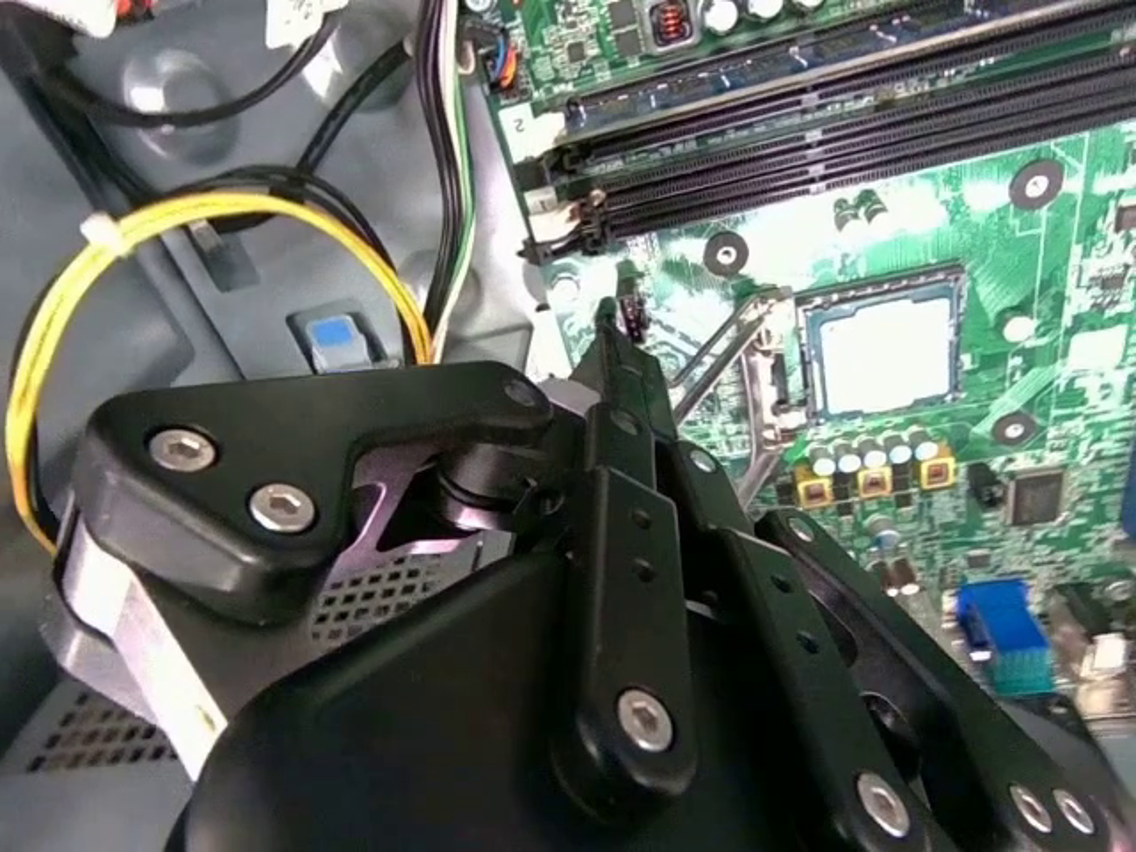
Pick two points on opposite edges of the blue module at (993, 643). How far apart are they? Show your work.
Real size ≈ 2.4 cm
Edges: (969, 653), (1039, 626)
Size in pixels = √((1039 - 969)² + (653 - 626)²) = 75 px
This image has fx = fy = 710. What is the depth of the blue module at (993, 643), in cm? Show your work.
Distance from the camera = focal length × real size / size in pixels = 710 × 2.4 / 75 = 22.7 cm
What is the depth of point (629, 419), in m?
0.127
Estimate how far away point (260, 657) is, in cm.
7.0
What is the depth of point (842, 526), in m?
0.238
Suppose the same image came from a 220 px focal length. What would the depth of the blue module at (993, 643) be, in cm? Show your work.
Distance from the camera = focal length × real size / size in pixels = 220 × 2.4 / 75 = 7.0 cm
